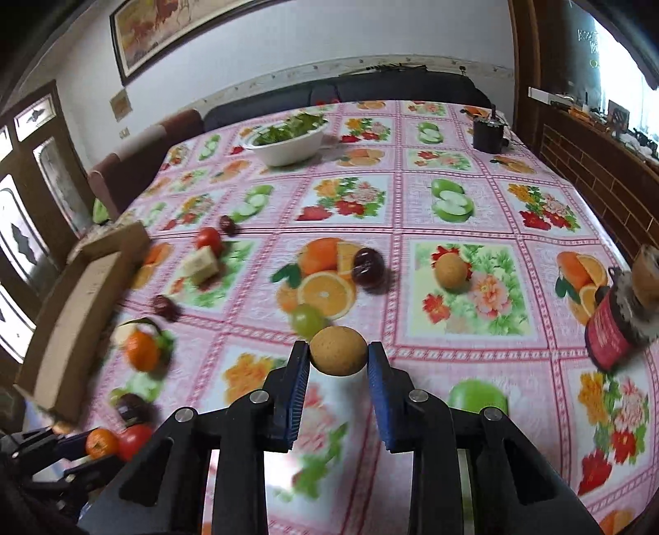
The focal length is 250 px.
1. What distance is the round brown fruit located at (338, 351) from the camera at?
About 11.3 cm
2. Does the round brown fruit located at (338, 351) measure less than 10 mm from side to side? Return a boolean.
False
